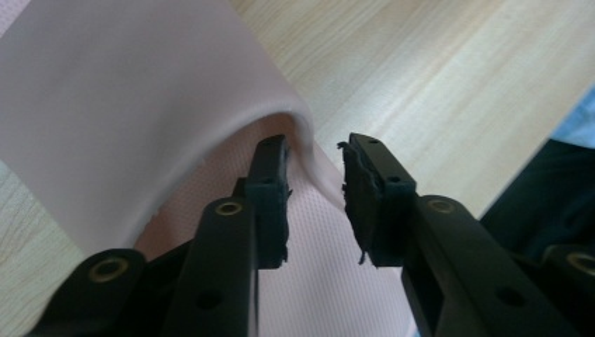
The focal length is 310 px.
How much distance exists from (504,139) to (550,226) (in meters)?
0.11

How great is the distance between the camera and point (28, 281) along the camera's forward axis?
139mm

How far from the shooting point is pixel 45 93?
11.6cm

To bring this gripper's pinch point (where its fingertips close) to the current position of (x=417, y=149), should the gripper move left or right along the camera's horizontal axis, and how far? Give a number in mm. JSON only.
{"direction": "right", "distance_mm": 63}

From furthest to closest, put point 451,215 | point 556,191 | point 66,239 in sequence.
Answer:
point 556,191
point 66,239
point 451,215

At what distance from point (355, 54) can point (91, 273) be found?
0.481ft

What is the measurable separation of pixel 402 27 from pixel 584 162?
0.23 meters

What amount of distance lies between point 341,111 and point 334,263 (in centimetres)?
8.2

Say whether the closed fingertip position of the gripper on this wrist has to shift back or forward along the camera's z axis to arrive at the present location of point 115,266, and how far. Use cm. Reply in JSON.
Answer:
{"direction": "back", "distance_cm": 4.7}

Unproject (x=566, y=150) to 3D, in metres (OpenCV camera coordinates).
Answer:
(0.240, -0.016, 0.270)

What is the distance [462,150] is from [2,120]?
0.715 feet

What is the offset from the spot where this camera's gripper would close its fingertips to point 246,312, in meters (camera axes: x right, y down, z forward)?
(-0.013, 0.028, -0.059)

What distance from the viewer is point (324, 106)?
15.8 cm

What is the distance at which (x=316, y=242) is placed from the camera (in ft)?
0.53

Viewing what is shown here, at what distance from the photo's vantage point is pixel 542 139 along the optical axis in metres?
0.19

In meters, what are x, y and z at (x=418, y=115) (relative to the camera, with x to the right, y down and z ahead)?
(0.068, -0.030, 0.170)

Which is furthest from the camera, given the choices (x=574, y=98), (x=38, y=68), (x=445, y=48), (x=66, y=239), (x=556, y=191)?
(x=556, y=191)

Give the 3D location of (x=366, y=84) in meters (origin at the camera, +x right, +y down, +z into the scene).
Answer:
(0.037, -0.045, 0.162)

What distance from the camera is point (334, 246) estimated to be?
164 mm

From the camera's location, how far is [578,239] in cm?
23.3

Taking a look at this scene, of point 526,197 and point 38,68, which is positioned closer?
point 38,68

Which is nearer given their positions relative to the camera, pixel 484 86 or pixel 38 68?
pixel 38 68

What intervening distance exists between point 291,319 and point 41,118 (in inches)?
5.82

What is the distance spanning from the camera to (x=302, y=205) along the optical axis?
155mm

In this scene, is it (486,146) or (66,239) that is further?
(486,146)

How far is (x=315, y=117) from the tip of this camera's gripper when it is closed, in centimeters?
5.5

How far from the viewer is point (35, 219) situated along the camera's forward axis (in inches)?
5.39
